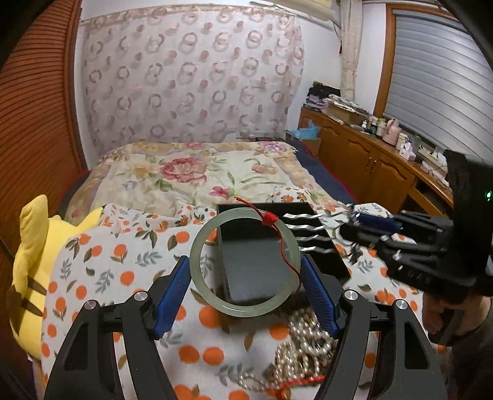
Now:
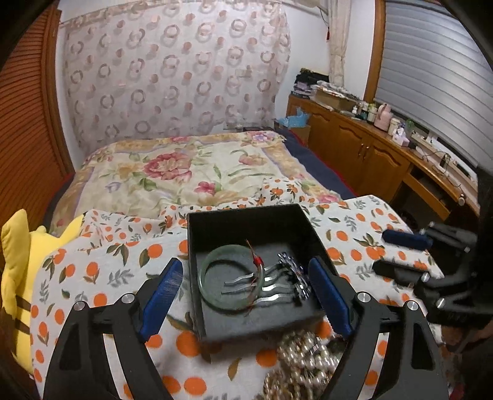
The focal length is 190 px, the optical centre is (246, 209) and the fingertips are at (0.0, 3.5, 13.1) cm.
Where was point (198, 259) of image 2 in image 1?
[221, 246]
